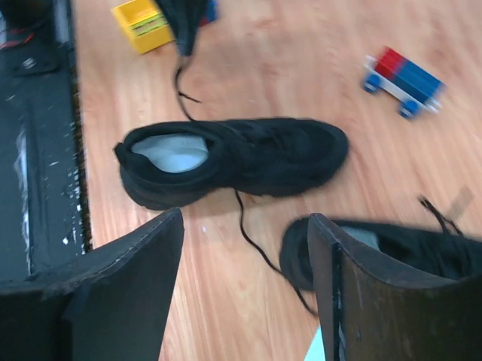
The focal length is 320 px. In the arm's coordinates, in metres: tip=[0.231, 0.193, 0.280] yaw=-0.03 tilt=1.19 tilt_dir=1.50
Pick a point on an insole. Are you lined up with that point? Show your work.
Insole: pixel (177, 152)
Going straight down, the gripper lands at: (231, 258)
Gap right in the picture: about -0.069 m
Gap up in the picture: about 0.119 m
Picture right, in the arm's axes = (cos(yaw), sin(yaw)) = (cos(-0.03), sin(-0.03)) = (1.000, -0.030)
Picture up, in the arm's axes = (-sin(yaw), cos(yaw)) = (0.030, 1.000)
Move = gap right * picture right + gap up * picture up = -0.069 * (1.000, -0.030) + 0.119 * (0.030, 1.000) = (-0.065, 0.121) m
New position = tip + move = (0.231, 0.193) + (-0.065, 0.121) = (0.166, 0.314) m
Distance to move = sqrt((-0.065)^2 + 0.121^2) = 0.137 m
Lined up (within 0.02 m)? 0.137 >= 0.02, so no
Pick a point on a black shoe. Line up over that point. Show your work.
Black shoe: pixel (275, 157)
Going straight down, the gripper lands at: (231, 258)
Gap right in the picture: about 0.044 m
Gap up in the picture: about 0.103 m
Picture right, in the arm's axes = (cos(yaw), sin(yaw)) = (cos(-0.03), sin(-0.03)) = (1.000, -0.030)
Picture up, in the arm's axes = (-sin(yaw), cos(yaw)) = (0.030, 1.000)
Move = gap right * picture right + gap up * picture up = 0.044 * (1.000, -0.030) + 0.103 * (0.030, 1.000) = (0.047, 0.102) m
New position = tip + move = (0.231, 0.193) + (0.047, 0.102) = (0.278, 0.295) m
Distance to move = sqrt(0.047^2 + 0.102^2) = 0.112 m
Lined up already (within 0.02 m)? 0.112 >= 0.02, so no
